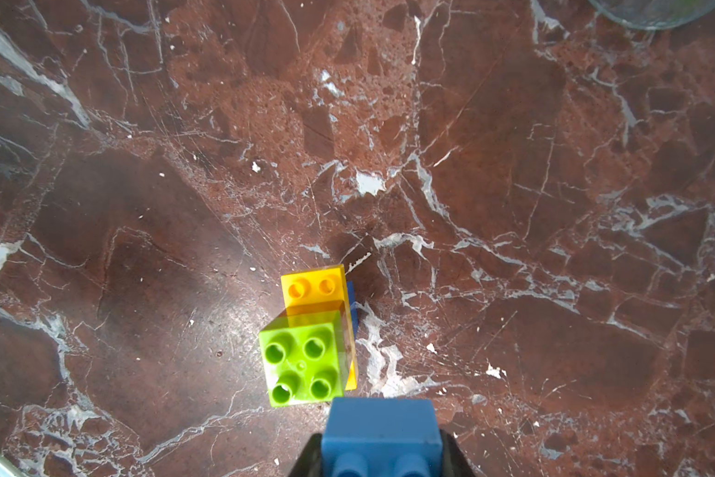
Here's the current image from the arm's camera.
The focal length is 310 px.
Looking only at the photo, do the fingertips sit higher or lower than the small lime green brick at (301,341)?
lower
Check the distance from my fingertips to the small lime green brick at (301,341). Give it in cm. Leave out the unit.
5.3
